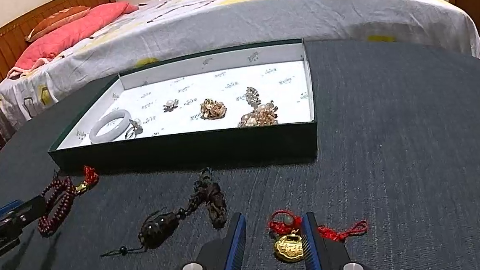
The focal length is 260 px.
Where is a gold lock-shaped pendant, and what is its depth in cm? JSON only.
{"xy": [288, 248], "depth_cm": 15.1}
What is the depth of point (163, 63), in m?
0.375
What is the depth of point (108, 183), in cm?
23.0
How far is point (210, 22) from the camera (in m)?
0.526
